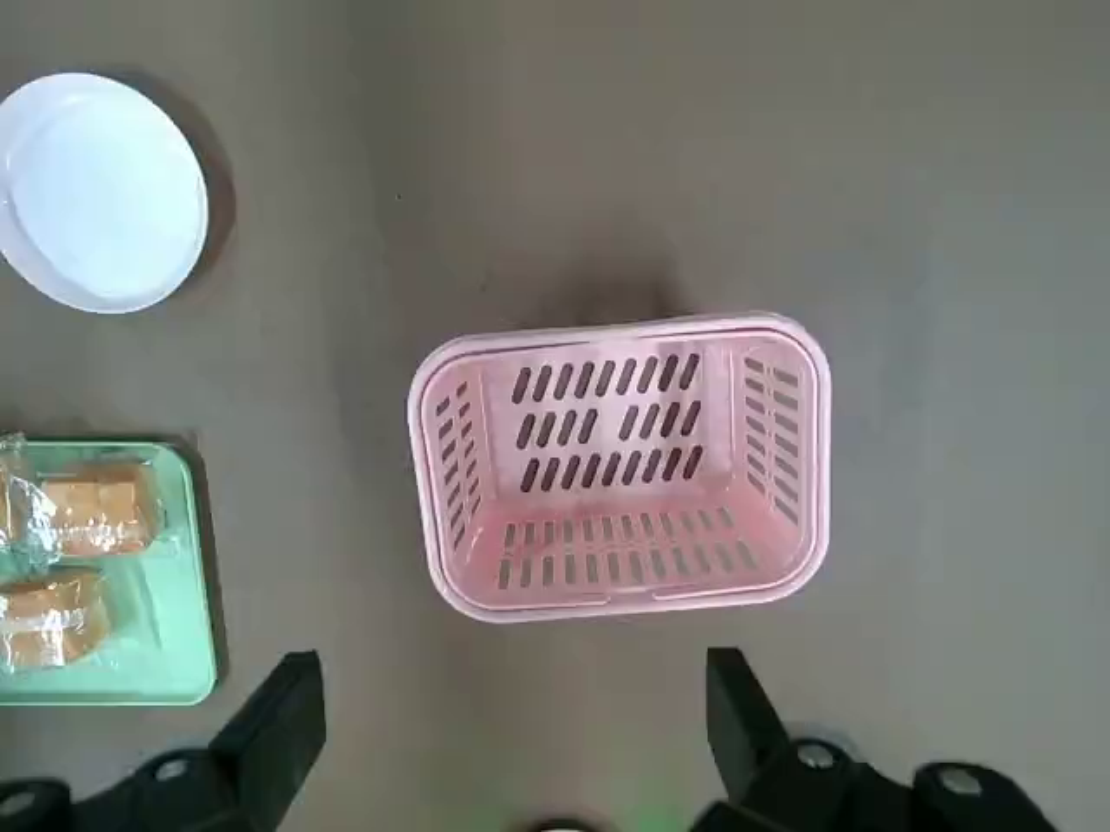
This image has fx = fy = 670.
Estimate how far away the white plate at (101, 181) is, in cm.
53.0
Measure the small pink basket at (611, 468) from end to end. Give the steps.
Physical size: about 27.6 cm
Edges: (418, 484), (828, 453)
Size in pixels = sqrt((828 - 418)^2 + (484 - 453)^2) = 411 px
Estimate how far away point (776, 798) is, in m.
0.087
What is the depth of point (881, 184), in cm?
54.6
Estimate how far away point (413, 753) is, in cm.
67.4
